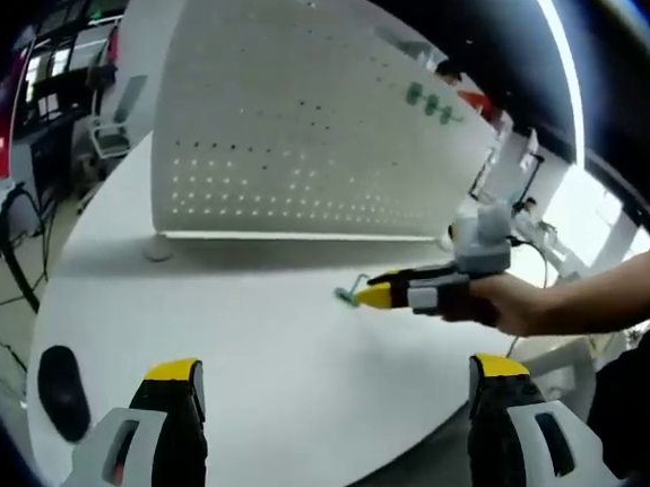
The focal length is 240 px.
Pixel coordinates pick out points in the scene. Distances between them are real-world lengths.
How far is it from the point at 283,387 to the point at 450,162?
540 millimetres

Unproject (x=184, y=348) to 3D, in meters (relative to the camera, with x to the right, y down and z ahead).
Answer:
(-0.152, 0.112, 0.209)

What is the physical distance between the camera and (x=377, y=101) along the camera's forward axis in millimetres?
322

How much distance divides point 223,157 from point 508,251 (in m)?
0.37

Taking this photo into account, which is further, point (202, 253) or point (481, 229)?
point (202, 253)

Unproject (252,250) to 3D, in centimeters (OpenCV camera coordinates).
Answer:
(-11.7, 1.1, 37.8)

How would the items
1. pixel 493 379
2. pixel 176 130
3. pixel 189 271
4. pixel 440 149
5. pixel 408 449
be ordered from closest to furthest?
pixel 493 379 < pixel 408 449 < pixel 176 130 < pixel 189 271 < pixel 440 149

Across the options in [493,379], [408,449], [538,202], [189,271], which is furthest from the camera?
[538,202]

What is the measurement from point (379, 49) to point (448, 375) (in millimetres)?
493

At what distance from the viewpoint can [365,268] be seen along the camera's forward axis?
1.434 feet

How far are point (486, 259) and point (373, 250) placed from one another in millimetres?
301

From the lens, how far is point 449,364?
0.983 feet

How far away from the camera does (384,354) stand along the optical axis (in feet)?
0.95

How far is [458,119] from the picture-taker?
0.40 metres

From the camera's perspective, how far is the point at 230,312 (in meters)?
0.27

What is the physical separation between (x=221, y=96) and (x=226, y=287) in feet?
0.81

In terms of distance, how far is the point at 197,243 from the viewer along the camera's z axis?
1.128 ft

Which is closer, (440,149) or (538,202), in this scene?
(440,149)

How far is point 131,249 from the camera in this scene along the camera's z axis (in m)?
0.28

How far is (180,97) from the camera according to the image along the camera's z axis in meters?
0.21

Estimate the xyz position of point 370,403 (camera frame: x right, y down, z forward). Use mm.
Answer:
(49, 181, 224)

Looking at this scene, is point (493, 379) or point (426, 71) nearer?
point (493, 379)

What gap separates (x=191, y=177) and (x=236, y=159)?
7.0 centimetres
